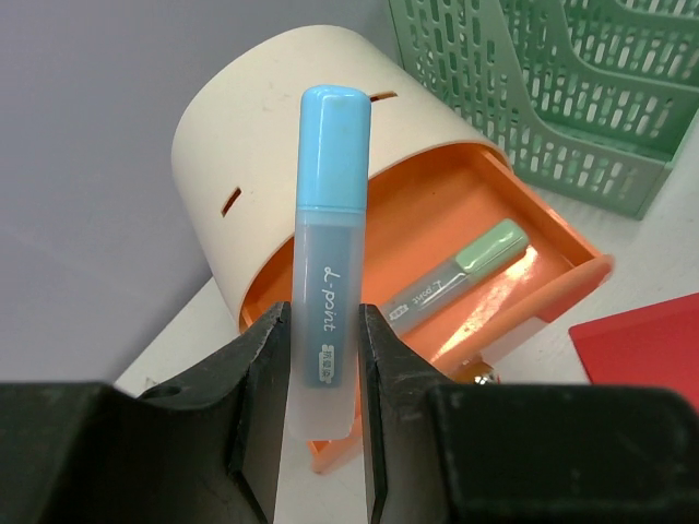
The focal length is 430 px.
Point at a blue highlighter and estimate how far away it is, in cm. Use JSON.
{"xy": [331, 240], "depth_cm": 14.1}
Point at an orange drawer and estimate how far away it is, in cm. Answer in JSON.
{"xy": [426, 229], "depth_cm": 28.3}
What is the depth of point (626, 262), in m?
0.407
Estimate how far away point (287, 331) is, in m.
0.129
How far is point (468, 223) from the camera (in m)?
0.277
